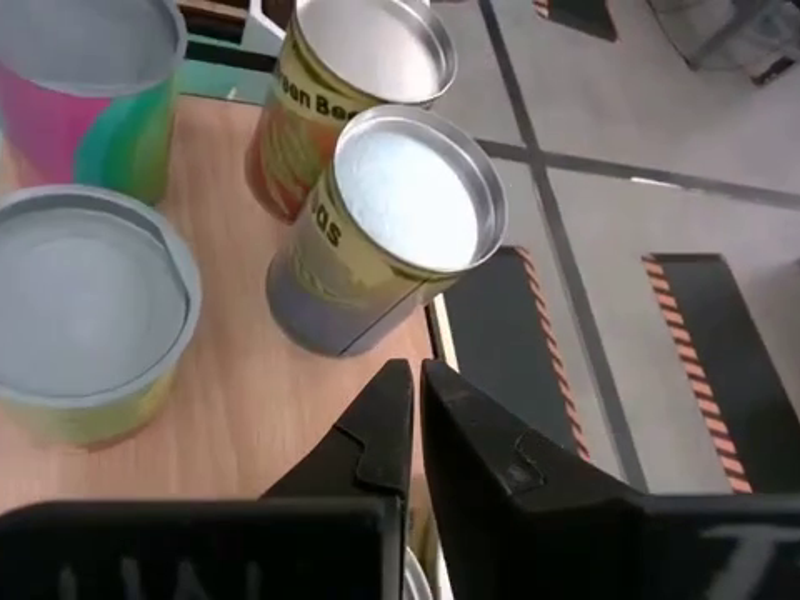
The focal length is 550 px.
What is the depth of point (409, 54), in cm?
21.6
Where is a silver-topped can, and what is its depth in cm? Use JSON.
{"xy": [400, 224], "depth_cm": 18.1}
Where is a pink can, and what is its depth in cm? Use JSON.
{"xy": [85, 55], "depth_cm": 17.8}
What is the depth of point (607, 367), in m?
1.668
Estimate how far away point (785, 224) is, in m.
2.458
